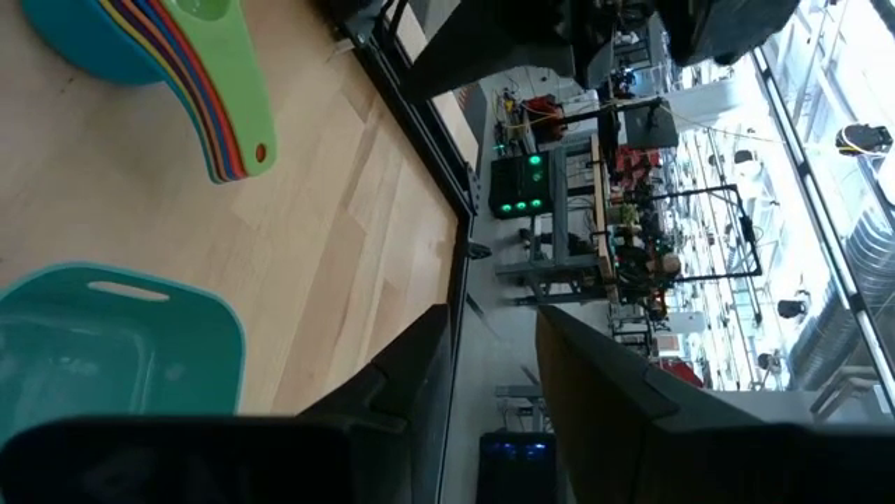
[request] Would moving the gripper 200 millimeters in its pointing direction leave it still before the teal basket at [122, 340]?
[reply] no
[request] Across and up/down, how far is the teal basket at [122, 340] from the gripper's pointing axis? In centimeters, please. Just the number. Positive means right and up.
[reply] (-17.9, -6.9)
